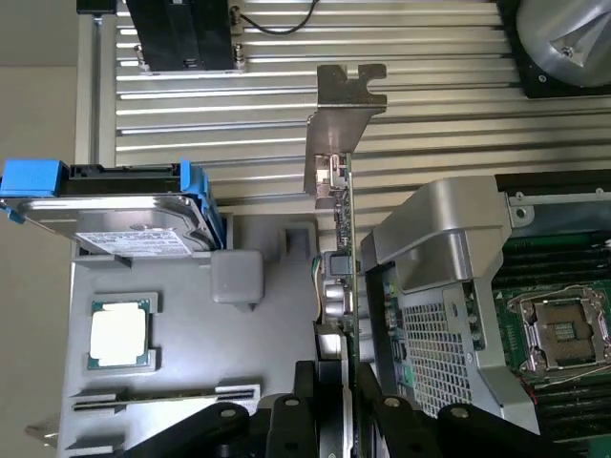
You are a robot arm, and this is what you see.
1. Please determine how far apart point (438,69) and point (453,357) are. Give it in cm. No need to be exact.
About 35 centimetres.
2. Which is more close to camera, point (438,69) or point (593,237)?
Point (593,237).
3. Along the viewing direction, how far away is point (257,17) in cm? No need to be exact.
About 42 centimetres.
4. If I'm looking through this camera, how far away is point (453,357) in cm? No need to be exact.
About 22 centimetres.
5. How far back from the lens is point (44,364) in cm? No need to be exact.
About 111 centimetres.
